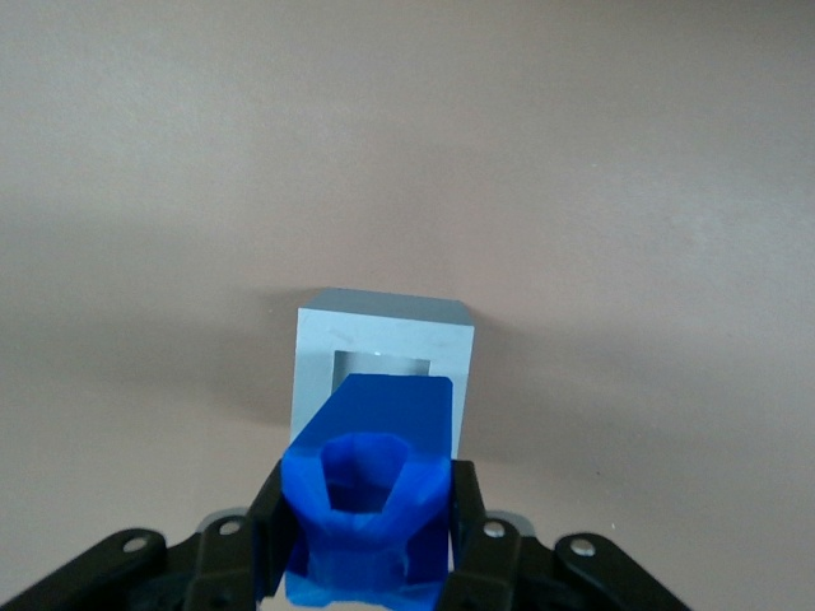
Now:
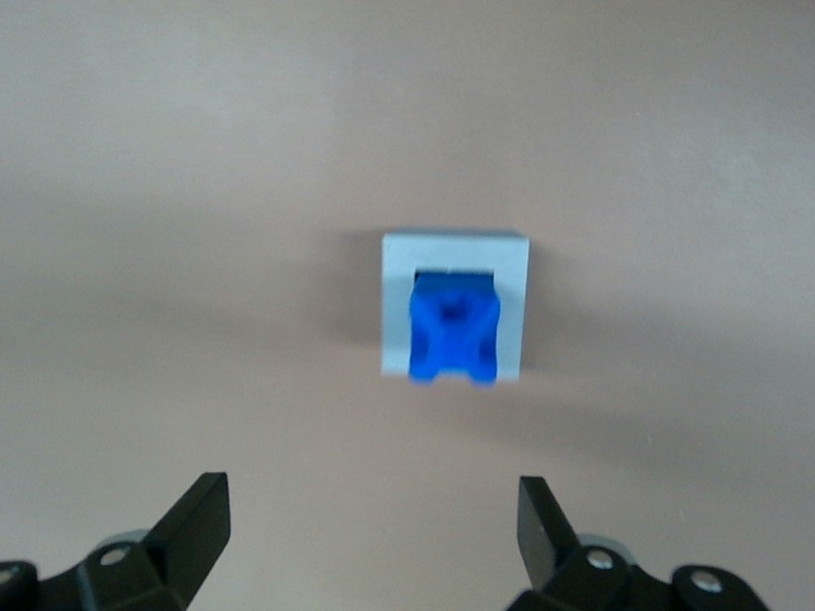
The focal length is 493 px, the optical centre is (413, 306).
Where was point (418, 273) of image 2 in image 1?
[339, 351]
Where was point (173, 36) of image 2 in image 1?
[49, 56]
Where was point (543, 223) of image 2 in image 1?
[491, 284]
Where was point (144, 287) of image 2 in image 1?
[12, 355]
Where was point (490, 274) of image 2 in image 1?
[427, 355]
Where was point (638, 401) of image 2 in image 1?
[600, 484]
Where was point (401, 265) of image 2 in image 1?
[320, 340]
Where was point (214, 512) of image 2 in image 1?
on the gripper
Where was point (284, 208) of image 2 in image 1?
[188, 263]
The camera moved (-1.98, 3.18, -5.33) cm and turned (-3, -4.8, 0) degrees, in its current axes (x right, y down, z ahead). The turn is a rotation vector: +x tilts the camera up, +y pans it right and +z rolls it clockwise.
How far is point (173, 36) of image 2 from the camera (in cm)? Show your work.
In image 1: (49, 56)
Lens distortion: small
Without the rotation = (49, 56) rotated by (3, 4.8, 0) degrees = (100, 38)
Shift in x = 100 − 173 = -73 px
Pixels from centre = 100 − 413 = -313 px
Depth = (focal length × move right − pixels from centre × move ahead) ÷ shift = (493 × (-1.98) − (-313) × (-5.33)) ÷ (-73) = (-976.14 − 1668.29) ÷ (-73) = -2644.43 ÷ (-73) = 36.2 cm
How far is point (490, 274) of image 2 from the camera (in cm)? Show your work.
In image 1: (427, 355)
Lens distortion: small
Without the rotation = (427, 355) rotated by (3, 4.8, 0) degrees = (468, 329)
Shift in y = 329 − 274 = 55 px
Pixels from centre = 329 − 306 = 23 px
Depth = (focal length × move down − pixels from centre × move ahead) ÷ shift = (493 × 3.18 − 23 × (-5.33)) ÷ 55 = (1567.74 − (-122.59)) ÷ 55 = 1690.33 ÷ 55 = 30.7 cm
